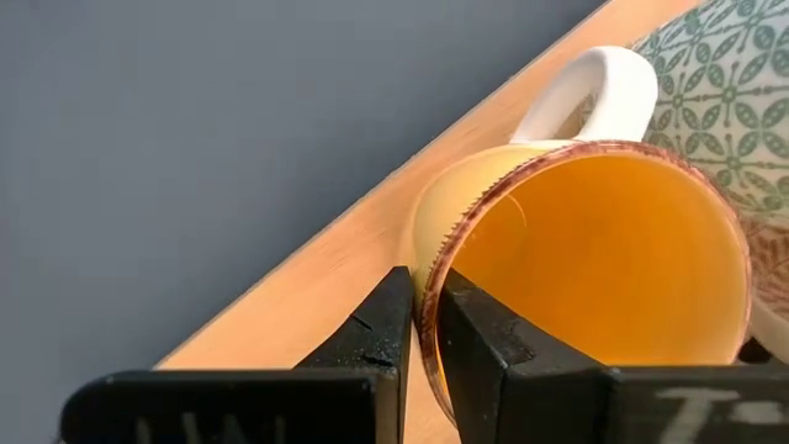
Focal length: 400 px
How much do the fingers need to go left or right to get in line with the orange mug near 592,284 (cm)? right: 5.4
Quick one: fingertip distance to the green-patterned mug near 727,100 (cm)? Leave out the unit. 9.7
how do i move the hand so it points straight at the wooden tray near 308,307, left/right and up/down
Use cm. left: 5.2, down: 5.4
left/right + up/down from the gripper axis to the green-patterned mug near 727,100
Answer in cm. right: 8.2, up: 4.8
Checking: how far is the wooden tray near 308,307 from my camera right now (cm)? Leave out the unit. 20.0
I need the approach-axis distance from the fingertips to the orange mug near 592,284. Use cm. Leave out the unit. 1.9
